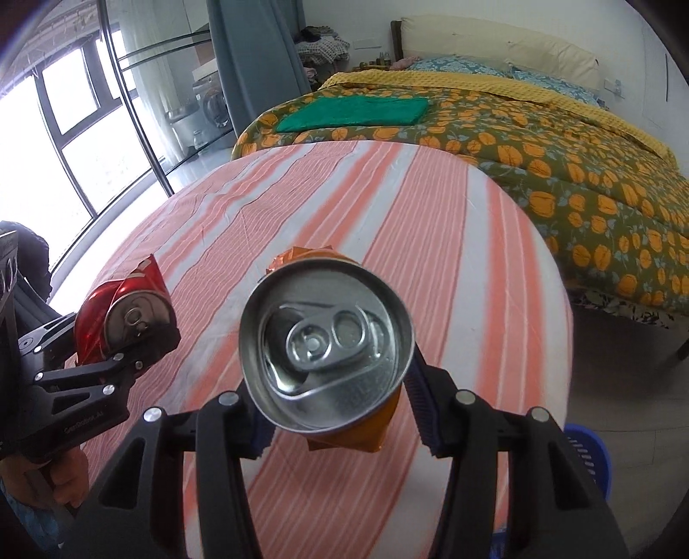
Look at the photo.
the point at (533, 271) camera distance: 0.196 m
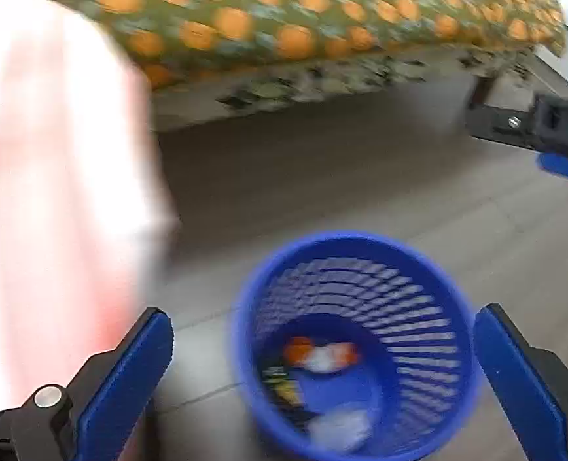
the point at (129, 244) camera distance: 0.146 m
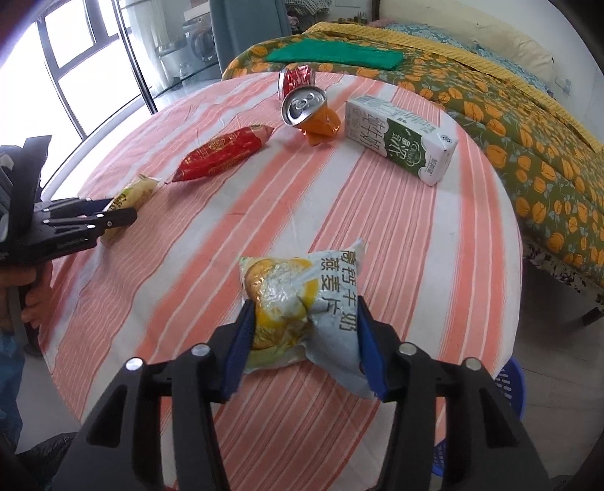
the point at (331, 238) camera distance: 0.171 m
